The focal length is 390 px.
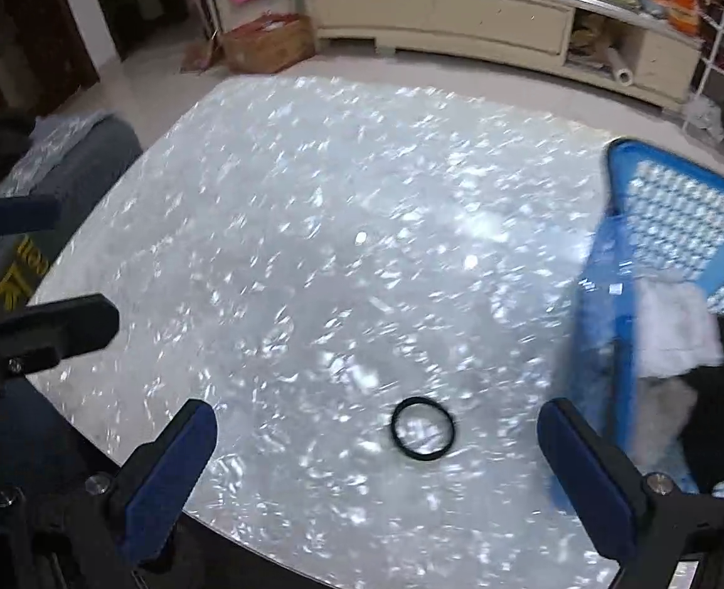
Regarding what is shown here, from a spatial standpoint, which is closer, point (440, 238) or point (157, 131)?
point (440, 238)

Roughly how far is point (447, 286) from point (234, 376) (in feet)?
0.628

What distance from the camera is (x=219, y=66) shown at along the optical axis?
1.630m

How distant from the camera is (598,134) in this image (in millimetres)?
422

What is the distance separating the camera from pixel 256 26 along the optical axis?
137.4 cm

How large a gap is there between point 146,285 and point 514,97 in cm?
138.0

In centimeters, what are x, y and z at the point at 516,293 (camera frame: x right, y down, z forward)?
(13.0, -0.1, 30.8)

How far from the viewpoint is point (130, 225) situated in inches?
16.00

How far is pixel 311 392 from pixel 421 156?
0.932 feet

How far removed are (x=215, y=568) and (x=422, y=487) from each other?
16.8 centimetres

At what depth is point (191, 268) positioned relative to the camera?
1.177 ft

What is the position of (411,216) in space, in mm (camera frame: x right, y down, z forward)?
(48, -75, 364)

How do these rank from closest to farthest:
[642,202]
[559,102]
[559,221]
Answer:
[642,202], [559,221], [559,102]

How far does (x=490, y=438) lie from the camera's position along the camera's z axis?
0.249 meters

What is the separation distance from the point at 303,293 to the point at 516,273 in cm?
18.7

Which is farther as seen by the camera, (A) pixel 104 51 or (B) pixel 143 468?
(A) pixel 104 51

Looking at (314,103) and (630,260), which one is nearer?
(630,260)

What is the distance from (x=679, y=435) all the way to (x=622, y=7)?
1.609 metres

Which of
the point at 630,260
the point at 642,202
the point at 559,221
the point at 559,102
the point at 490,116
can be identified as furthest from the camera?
the point at 559,102

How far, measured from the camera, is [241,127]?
48.6 cm

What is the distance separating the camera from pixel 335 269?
0.340 metres

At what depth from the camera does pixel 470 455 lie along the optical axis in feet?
0.801

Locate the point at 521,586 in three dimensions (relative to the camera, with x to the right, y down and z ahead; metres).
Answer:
(0.104, 0.198, 0.187)
